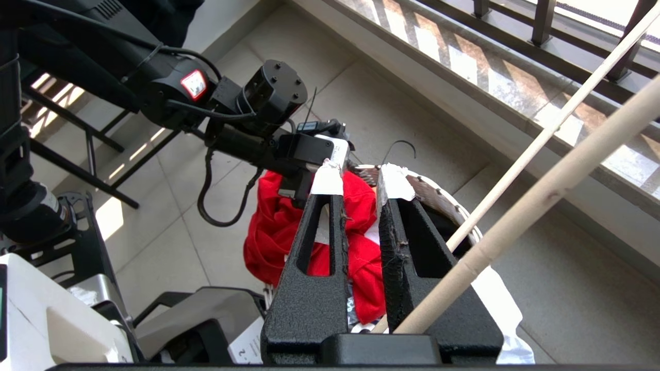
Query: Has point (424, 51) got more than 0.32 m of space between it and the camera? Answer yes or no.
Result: Yes.
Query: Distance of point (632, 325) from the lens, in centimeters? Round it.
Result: Around 60 cm.
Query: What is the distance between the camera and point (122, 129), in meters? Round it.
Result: Around 1.56 m.
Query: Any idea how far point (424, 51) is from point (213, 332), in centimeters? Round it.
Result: Around 72 cm.
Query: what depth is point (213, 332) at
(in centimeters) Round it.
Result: Around 68 cm.
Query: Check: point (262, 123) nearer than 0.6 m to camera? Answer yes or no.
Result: Yes.
